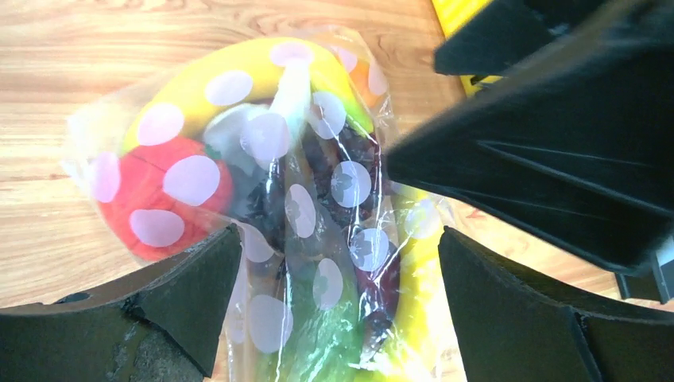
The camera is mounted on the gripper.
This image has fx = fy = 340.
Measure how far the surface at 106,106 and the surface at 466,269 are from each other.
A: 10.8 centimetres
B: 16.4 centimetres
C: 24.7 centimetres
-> C
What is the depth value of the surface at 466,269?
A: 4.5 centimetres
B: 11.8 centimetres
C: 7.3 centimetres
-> B
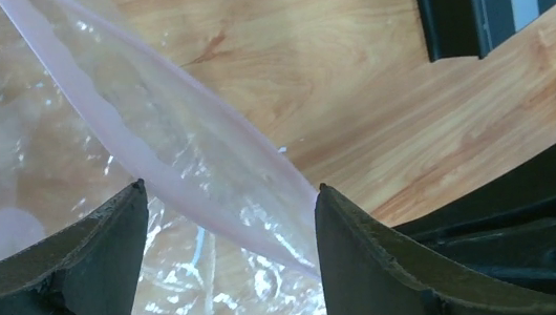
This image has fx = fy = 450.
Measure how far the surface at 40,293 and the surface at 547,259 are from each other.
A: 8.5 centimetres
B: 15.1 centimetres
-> B
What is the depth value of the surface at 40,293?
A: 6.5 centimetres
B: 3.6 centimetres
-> A
